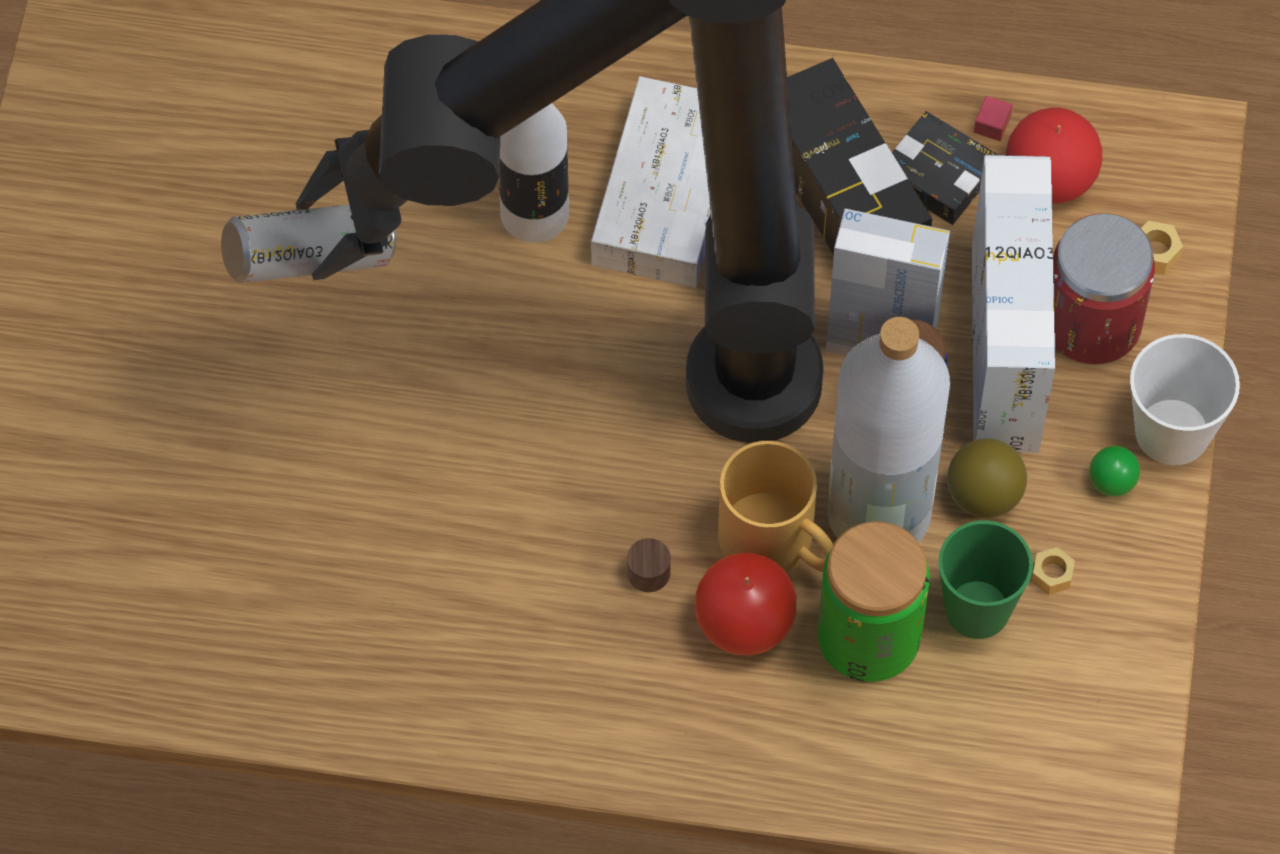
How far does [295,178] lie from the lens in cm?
367.4

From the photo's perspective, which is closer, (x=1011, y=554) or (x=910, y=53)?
(x=1011, y=554)

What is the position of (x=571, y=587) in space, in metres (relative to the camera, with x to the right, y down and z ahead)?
(-0.057, 0.134, 3.493)

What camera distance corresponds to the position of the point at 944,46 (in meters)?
4.84

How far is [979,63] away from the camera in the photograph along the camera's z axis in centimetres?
483.1

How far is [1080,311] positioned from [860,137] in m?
0.26

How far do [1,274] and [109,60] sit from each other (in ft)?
0.76

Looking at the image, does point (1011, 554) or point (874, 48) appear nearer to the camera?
point (1011, 554)

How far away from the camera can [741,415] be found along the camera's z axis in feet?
11.57

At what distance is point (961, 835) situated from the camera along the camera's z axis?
339.2 cm

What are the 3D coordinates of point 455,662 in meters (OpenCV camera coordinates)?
(-0.152, 0.194, 3.462)

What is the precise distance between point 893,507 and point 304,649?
501mm

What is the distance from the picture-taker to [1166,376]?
3542mm

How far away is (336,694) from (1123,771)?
0.65 metres

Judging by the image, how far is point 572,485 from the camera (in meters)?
3.54

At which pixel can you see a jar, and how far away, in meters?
[1101, 288], 3.484 meters

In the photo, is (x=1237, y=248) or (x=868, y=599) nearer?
(x=868, y=599)

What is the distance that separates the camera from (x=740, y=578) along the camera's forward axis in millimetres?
3412
